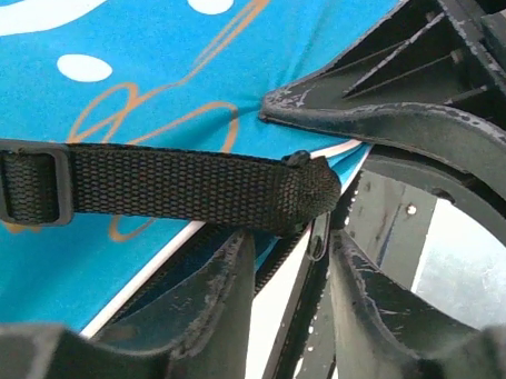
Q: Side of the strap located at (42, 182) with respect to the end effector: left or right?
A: left
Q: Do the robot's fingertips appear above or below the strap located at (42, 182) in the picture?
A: below
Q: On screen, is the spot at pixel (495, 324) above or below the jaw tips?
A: below
